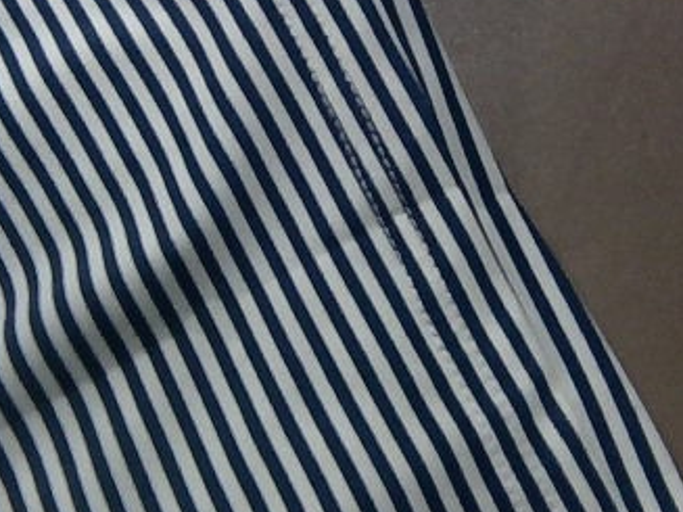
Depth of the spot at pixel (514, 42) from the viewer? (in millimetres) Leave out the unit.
222

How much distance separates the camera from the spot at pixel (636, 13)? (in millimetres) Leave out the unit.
222

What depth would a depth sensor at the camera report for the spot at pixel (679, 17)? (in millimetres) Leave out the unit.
221

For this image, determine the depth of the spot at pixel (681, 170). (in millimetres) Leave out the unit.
213

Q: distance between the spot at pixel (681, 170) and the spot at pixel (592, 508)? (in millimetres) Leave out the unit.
75

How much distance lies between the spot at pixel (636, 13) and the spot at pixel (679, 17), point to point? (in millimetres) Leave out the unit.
10

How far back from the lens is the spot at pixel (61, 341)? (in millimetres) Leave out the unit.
208

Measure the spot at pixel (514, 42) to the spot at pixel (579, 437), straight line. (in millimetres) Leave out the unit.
89

